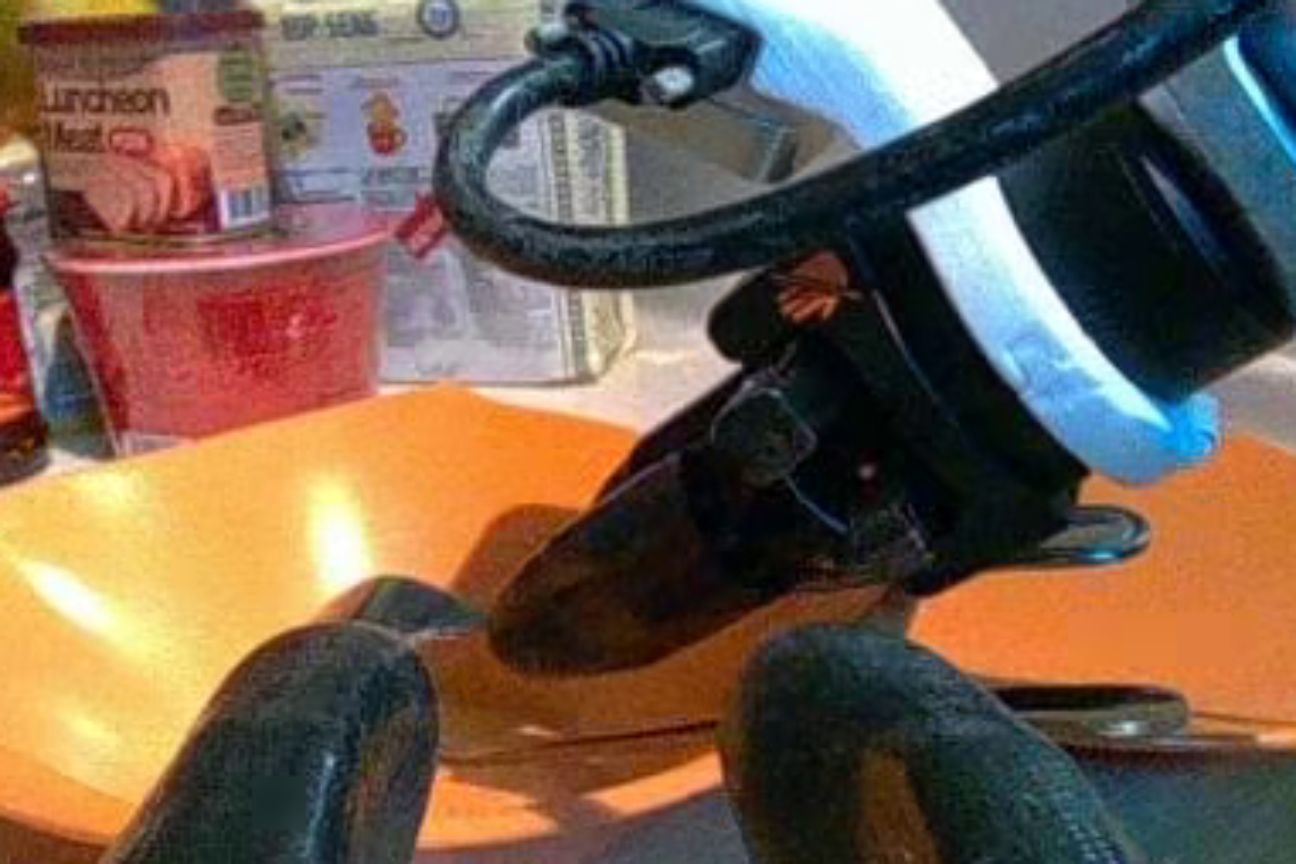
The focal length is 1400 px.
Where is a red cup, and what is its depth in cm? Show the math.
Pixel: (239, 335)
Edge pixels: (85, 352), (380, 300)
Span in pixels = sqrt((380 - 85)^2 + (352 - 300)^2) = 300 px
Real span: about 10.9 cm
Depth = focal length * real span / span in pixels = 1400 * 10.9 / 300 = 50.9 cm
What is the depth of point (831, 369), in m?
0.193
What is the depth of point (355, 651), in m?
0.092
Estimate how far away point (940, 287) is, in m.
0.179
